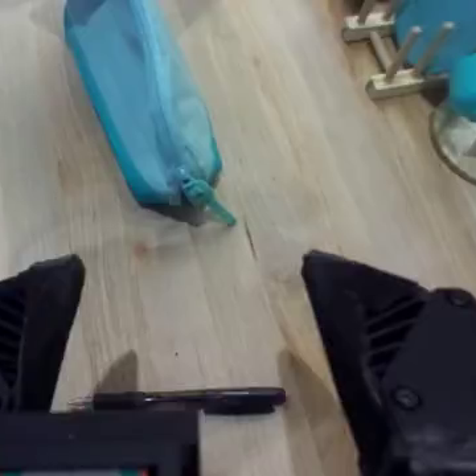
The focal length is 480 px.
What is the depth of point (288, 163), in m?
0.403
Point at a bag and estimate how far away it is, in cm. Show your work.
Position in the image: (127, 54)
Edge pixels: (104, 132), (197, 92)
Size in the image = √((197 − 104)² + (132 − 92)²) = 101 px
Physical size ≈ 8.2 cm
Distance = focal length × physical size ÷ size in the image = 480 × 8.2 ÷ 101 = 39.0 cm
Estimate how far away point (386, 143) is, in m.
0.414
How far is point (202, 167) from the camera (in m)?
0.349
